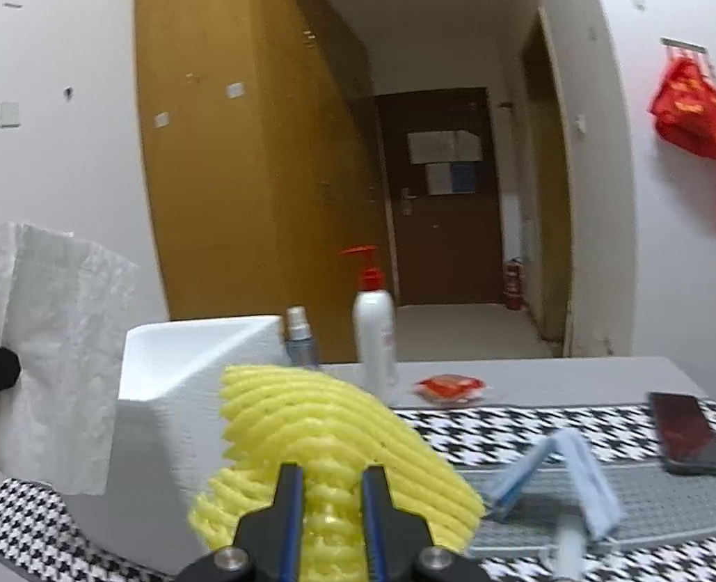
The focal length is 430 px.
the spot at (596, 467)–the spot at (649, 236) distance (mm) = 1244
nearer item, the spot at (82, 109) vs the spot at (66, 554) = spot at (66, 554)
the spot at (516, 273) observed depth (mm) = 3695
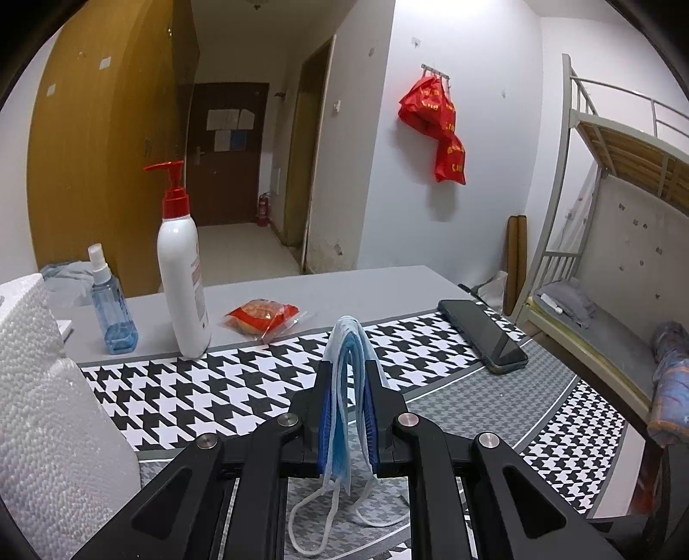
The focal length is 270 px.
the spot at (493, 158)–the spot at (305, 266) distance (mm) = 1697
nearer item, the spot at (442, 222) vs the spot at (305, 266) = spot at (442, 222)
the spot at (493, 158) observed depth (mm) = 1431
